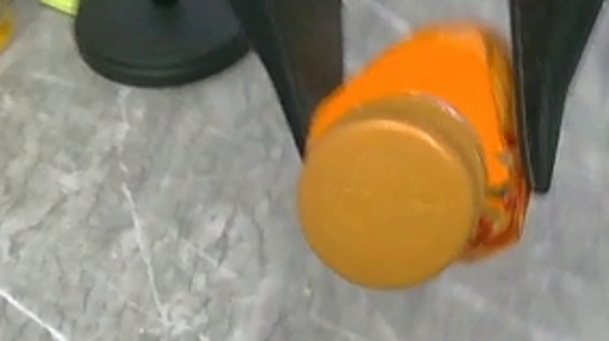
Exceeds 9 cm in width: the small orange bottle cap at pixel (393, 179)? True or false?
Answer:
false
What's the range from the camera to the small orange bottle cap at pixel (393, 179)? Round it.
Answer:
around 7 in
